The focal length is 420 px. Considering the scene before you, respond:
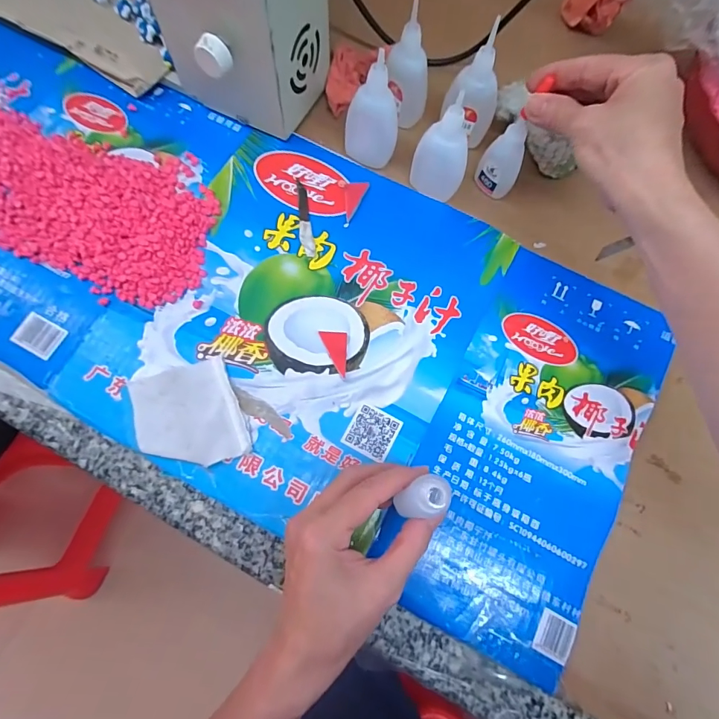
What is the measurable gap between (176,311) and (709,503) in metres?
0.422

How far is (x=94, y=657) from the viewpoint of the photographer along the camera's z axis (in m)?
0.958

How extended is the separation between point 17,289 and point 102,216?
0.289ft

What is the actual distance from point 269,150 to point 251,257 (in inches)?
4.27

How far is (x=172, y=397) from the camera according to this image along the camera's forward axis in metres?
0.308

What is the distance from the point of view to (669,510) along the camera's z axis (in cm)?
30.1

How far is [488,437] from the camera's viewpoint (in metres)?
0.313

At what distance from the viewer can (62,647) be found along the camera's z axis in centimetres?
93.2

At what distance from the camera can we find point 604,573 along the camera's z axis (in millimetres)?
291

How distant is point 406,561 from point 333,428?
0.348 feet

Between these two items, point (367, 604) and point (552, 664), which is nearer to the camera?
point (367, 604)

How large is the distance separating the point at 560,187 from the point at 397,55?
0.178m

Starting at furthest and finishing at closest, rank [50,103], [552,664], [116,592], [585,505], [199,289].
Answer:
[116,592], [50,103], [199,289], [585,505], [552,664]

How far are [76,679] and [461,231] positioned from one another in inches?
48.64

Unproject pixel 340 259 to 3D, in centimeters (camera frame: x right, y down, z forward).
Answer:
(-1.6, -8.4, 34.9)

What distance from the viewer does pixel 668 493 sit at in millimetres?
305

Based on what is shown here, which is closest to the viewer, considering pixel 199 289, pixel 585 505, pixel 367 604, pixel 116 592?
pixel 367 604

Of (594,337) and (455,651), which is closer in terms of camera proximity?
(455,651)

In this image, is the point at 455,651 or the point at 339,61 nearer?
the point at 455,651

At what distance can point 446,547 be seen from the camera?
0.291m

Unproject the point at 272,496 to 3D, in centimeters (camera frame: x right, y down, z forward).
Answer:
(-6.1, 9.7, 29.5)

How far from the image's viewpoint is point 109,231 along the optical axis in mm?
334

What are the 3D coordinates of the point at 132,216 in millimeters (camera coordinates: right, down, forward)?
(-182, -115, 336)
